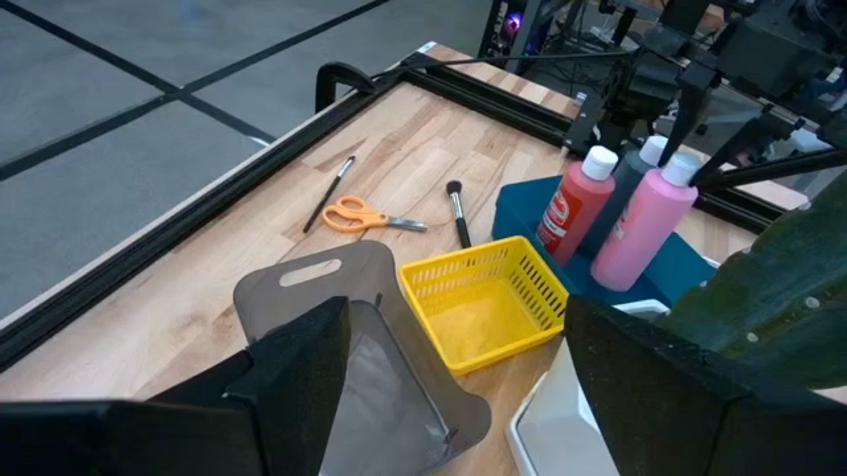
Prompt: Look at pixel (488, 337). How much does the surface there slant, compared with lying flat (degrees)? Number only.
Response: 3

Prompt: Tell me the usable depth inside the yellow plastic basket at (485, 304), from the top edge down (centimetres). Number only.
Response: 5.6

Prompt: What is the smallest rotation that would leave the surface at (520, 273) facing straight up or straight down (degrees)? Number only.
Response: 79

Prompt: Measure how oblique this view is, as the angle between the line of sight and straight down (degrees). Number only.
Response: 44

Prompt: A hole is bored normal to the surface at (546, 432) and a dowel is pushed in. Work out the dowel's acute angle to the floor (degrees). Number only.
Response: 7

